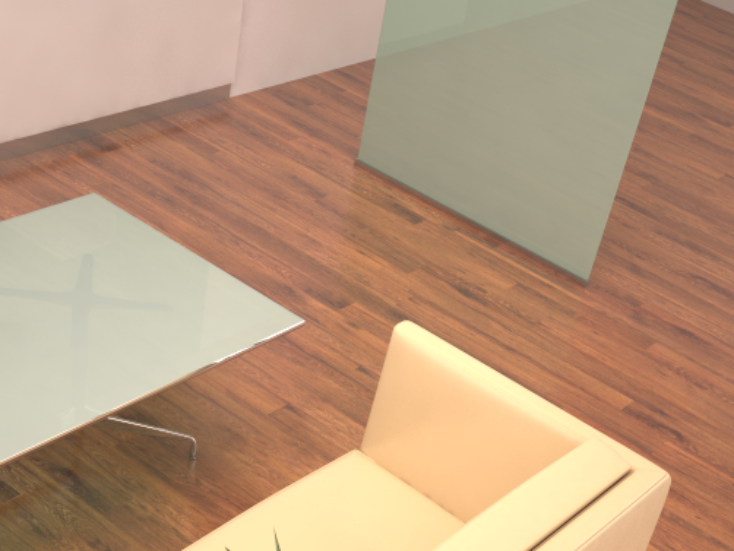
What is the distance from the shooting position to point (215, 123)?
6.41 m

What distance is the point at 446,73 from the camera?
19.1 feet

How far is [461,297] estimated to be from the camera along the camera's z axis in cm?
538

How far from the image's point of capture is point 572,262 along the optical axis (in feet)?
18.6

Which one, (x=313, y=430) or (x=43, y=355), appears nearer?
(x=43, y=355)

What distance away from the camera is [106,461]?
4.06 m

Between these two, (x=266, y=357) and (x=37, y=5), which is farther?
(x=37, y=5)

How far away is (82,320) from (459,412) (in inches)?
43.9

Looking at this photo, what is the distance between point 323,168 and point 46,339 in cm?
277

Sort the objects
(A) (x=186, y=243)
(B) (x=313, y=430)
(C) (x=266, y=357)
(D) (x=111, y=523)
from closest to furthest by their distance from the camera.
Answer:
(D) (x=111, y=523), (B) (x=313, y=430), (C) (x=266, y=357), (A) (x=186, y=243)

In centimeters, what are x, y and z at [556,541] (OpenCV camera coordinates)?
(43, 59, 284)

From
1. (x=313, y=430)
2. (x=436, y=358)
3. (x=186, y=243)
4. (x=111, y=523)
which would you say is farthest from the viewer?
(x=186, y=243)

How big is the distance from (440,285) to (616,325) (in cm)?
75

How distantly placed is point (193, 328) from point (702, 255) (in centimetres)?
316

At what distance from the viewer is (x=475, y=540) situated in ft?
9.00

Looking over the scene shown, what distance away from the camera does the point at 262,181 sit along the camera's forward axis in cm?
596

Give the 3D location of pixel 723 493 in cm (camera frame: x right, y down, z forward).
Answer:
(126, 76, 450)

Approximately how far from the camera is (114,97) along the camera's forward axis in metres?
6.03

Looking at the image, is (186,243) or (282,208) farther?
(282,208)

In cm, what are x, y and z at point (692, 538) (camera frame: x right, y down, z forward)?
(109, 87, 424)

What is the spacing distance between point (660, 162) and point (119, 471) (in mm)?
3972

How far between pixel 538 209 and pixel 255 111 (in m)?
1.66

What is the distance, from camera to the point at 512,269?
18.6 ft
